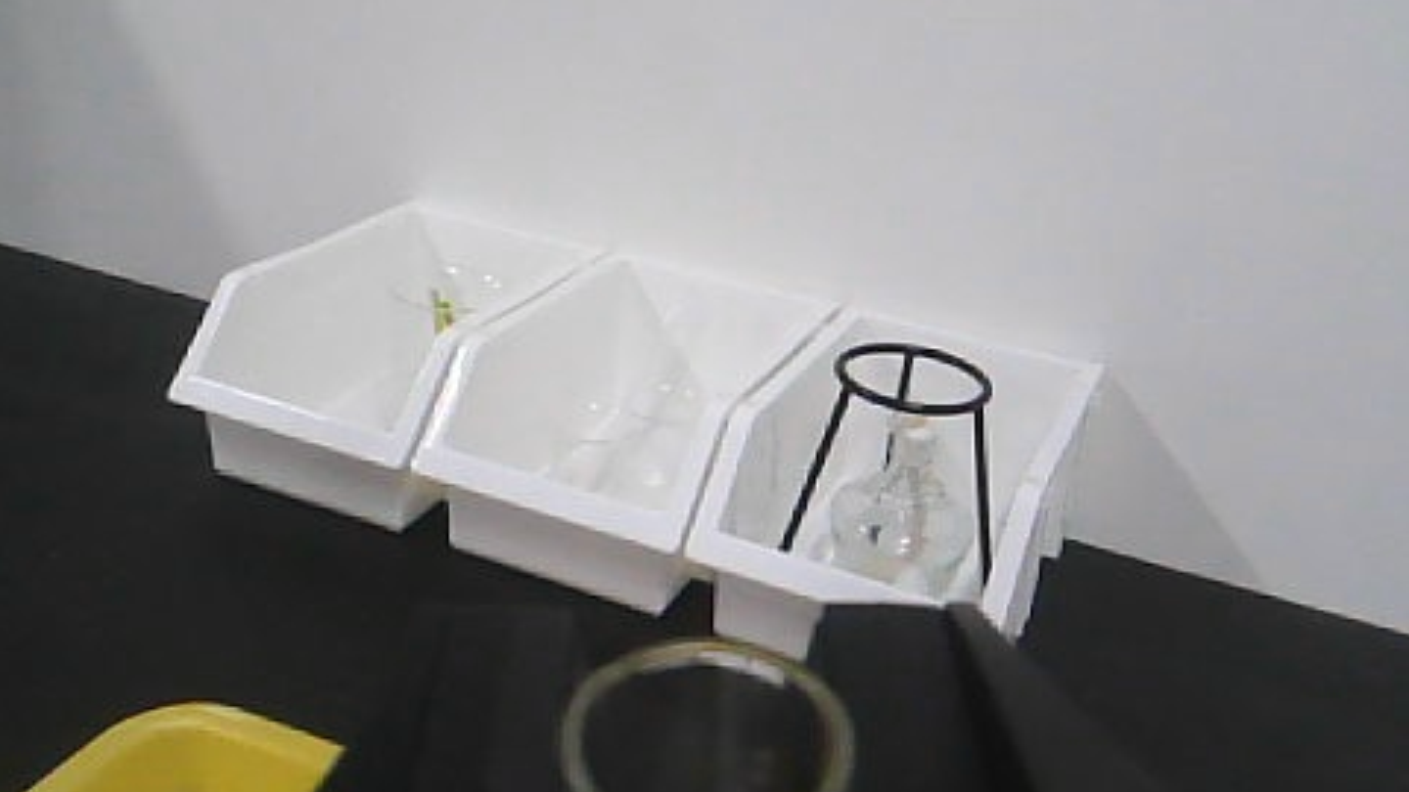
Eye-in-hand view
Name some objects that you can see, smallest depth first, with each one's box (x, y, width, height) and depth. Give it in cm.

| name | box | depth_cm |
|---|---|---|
| white plastic bin | [687, 314, 414, 343] | 71.4 |
| clear glass flask | [831, 414, 144, 181] | 77.1 |
| white plastic bin | [417, 258, 417, 355] | 89.6 |
| white plastic bin | [170, 202, 426, 329] | 91.4 |

